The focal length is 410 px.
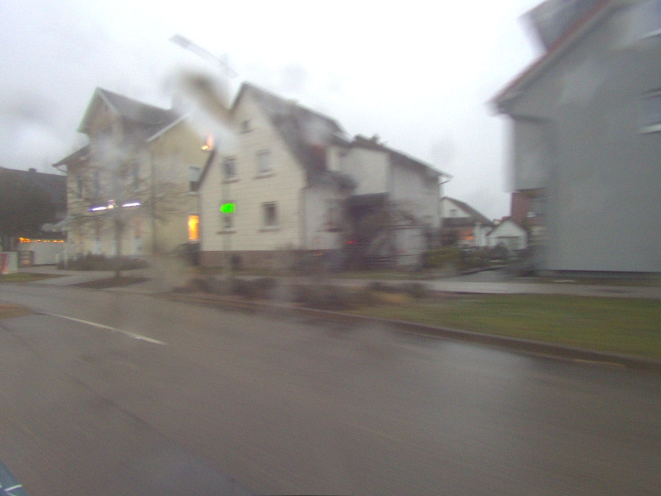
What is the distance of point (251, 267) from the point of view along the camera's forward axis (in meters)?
22.4

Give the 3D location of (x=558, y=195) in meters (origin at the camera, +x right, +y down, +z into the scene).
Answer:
(7.39, -1.65, 13.84)

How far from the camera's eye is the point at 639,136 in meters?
12.6

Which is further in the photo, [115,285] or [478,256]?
[478,256]

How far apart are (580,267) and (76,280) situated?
24890 millimetres

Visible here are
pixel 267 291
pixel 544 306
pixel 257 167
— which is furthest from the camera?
pixel 257 167

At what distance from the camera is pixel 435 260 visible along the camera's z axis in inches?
686

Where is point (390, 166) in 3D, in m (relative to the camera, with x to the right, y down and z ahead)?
(3.29, -4.35, 22.95)

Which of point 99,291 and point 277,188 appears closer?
point 99,291

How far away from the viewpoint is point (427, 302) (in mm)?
10396

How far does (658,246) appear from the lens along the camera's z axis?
40.8 ft

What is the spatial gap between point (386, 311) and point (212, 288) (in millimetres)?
7478

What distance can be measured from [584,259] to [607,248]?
2.16 ft

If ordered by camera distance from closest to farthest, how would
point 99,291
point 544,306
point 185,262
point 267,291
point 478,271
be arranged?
point 544,306 < point 267,291 < point 99,291 < point 478,271 < point 185,262

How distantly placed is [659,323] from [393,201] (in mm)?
16471

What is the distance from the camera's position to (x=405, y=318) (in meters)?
8.63

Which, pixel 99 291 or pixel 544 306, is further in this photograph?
pixel 99 291

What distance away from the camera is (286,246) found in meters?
21.1

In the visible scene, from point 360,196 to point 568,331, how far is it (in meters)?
17.0

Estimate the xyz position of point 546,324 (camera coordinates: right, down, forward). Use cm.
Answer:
(378, 130, 747)

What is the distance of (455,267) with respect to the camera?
17.1m

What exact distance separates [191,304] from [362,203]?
12868 mm

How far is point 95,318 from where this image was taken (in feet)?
31.8
